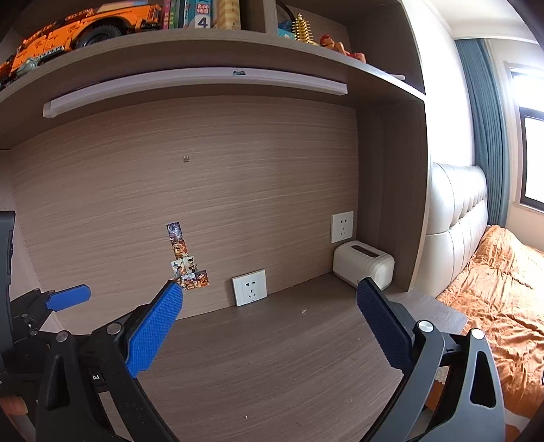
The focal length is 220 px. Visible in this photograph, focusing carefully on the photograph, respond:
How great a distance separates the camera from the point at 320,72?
27.6cm

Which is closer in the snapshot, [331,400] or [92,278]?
[331,400]

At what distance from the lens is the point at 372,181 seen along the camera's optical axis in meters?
0.566

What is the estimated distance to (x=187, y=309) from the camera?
46.8 centimetres

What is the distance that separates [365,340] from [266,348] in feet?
0.678

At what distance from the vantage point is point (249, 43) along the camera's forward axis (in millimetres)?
180

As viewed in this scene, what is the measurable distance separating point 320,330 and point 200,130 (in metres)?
0.488

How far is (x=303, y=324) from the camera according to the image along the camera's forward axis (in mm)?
444

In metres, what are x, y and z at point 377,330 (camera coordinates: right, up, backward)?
(0.049, -0.050, -0.082)

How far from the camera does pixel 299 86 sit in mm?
304

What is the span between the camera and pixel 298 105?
0.468m

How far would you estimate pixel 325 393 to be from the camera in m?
0.269

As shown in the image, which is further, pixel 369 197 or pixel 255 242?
pixel 369 197

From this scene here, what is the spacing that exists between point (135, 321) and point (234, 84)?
36.9cm

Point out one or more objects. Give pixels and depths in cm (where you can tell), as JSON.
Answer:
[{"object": "orange toy truck", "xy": [87, 30]}, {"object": "bed", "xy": [510, 309]}, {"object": "cream box", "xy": [363, 265], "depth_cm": 51.6}]

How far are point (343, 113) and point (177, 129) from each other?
1.431 feet

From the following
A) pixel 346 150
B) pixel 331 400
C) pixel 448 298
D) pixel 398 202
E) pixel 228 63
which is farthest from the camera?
pixel 448 298

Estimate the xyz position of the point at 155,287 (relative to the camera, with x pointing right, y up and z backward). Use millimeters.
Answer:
(-263, -150, -421)
